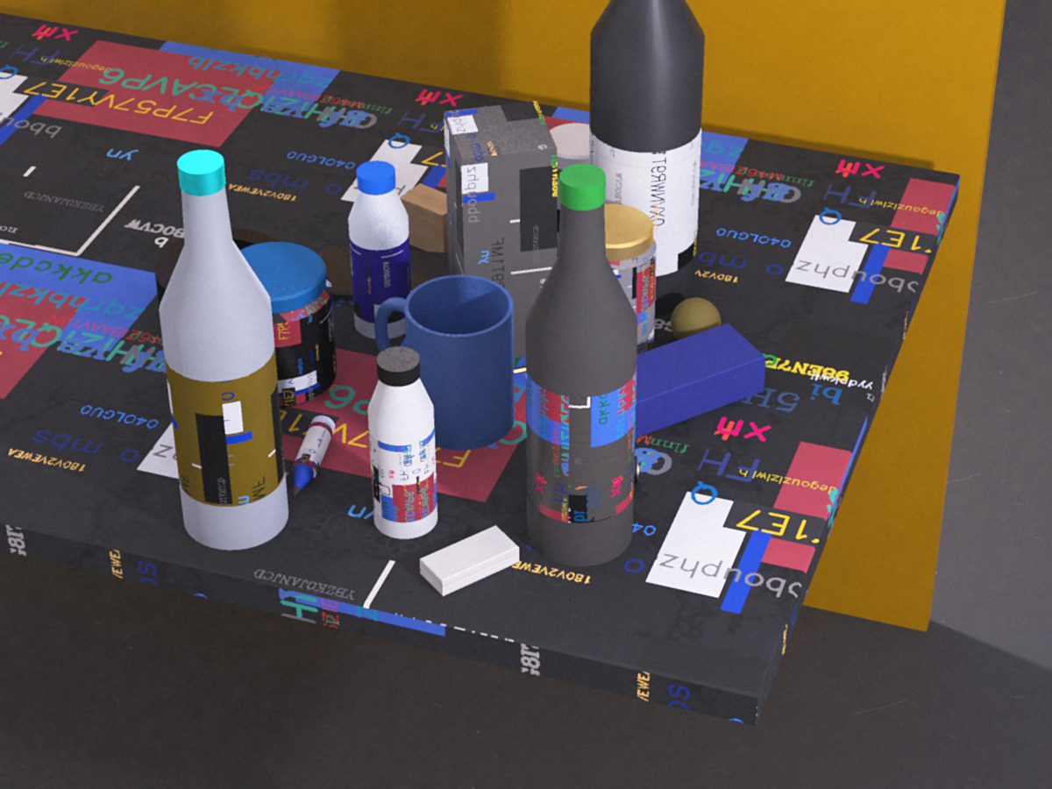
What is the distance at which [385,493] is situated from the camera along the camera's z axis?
174.9 centimetres

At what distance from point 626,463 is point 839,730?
2.748 feet

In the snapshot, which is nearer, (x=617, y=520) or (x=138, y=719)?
(x=617, y=520)

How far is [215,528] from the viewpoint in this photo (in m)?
1.751

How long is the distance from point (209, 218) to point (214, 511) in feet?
0.763

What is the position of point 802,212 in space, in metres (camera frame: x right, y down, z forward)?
(0.238, -0.156, 2.114)

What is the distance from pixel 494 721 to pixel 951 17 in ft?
2.742

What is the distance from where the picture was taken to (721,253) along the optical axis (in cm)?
206.4

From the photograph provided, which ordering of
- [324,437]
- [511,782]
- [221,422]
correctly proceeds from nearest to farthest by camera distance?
[221,422], [324,437], [511,782]

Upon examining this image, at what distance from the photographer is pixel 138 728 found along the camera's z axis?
2.466 metres

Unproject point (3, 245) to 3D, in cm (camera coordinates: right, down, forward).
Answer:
(-44.3, -12.7, 208.2)

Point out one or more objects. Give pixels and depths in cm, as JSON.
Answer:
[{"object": "mug", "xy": [461, 362], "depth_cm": 180.3}]

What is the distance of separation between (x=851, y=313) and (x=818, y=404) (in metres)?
0.128

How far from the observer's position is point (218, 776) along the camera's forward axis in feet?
7.916

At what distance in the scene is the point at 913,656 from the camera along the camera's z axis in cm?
254.3

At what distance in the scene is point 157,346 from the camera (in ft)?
6.438

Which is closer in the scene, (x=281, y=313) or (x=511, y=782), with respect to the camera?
(x=281, y=313)

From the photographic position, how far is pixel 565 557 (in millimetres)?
1741
